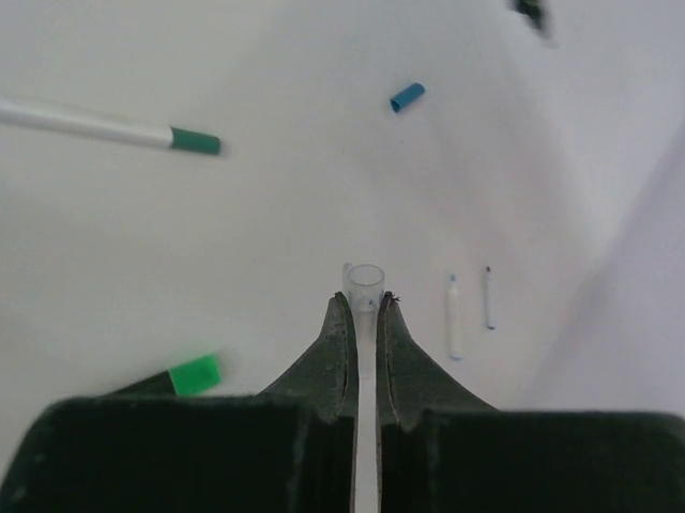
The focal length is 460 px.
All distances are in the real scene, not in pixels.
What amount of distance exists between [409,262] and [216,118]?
0.223 m

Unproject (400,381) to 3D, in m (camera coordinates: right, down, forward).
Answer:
(0.011, 0.023, 0.083)

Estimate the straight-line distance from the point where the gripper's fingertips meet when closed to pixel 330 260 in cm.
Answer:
24.1

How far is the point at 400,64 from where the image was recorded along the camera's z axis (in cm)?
37.1

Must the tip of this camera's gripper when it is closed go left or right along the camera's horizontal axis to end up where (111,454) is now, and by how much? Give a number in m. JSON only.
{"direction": "left", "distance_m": 0.025}

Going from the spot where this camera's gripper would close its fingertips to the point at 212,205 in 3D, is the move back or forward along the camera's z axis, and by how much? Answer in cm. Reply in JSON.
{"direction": "forward", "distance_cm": 17.1}

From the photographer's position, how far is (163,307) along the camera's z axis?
0.322m

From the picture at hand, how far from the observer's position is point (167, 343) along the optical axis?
0.331 meters

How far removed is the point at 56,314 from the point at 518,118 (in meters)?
0.441

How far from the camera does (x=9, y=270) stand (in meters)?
0.267

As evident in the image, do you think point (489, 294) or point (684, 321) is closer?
point (489, 294)

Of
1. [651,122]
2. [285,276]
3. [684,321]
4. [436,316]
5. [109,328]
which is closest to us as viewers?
[109,328]

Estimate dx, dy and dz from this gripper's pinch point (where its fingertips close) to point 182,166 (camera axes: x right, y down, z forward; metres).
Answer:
(-0.110, -0.075, 0.152)

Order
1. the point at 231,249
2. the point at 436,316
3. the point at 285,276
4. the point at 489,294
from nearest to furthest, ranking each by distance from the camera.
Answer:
the point at 231,249, the point at 285,276, the point at 436,316, the point at 489,294

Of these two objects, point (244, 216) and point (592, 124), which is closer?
point (244, 216)

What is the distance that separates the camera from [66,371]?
0.985ft

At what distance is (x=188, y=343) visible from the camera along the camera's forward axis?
1.115 ft

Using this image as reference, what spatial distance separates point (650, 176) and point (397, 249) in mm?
522

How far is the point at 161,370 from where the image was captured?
0.334m

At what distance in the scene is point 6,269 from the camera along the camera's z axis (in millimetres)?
267

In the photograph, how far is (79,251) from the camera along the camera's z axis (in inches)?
11.18

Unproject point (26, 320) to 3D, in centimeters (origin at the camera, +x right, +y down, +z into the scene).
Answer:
(-18.4, 3.7, 27.9)

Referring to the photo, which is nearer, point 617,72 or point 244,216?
point 244,216

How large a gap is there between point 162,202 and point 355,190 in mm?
151

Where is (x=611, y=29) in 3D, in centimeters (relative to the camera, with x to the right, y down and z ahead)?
(31.9, -27.0, 52.2)

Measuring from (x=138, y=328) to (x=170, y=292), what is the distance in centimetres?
3.1

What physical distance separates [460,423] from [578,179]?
0.625m
